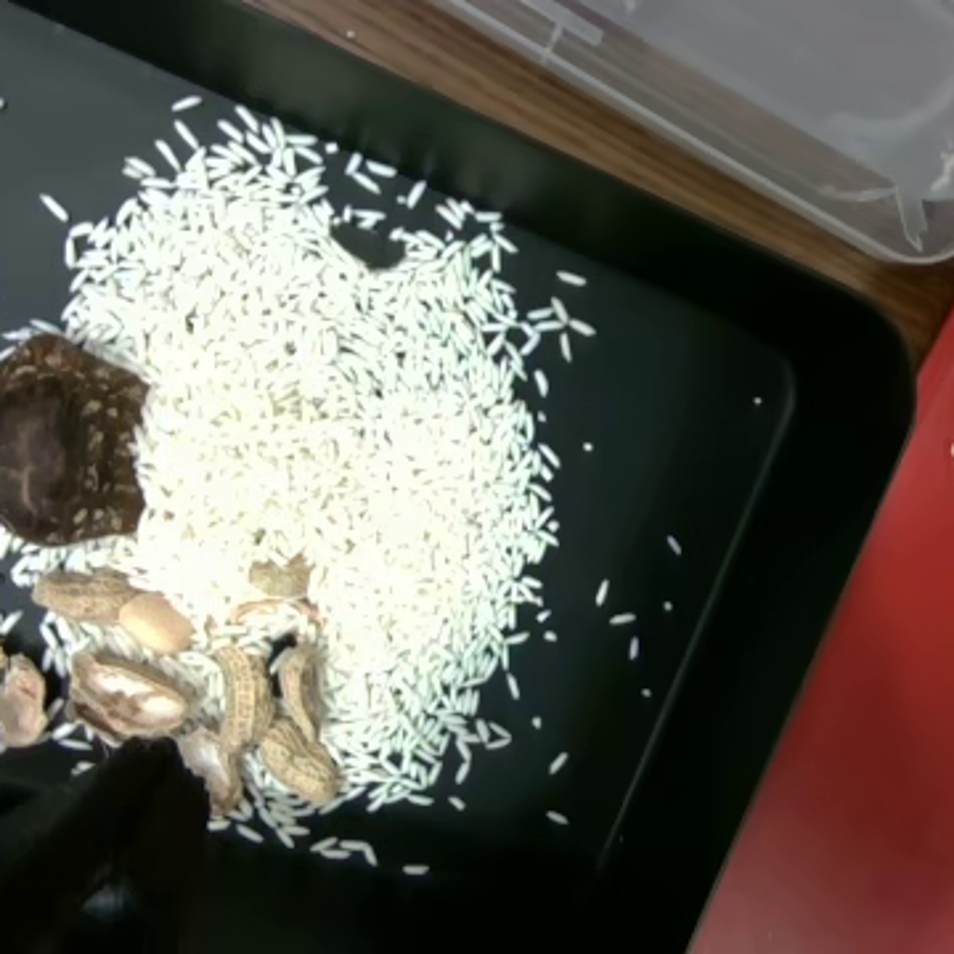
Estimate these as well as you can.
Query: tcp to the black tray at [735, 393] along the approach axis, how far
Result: 13.7cm
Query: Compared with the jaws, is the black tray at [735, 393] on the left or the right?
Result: right
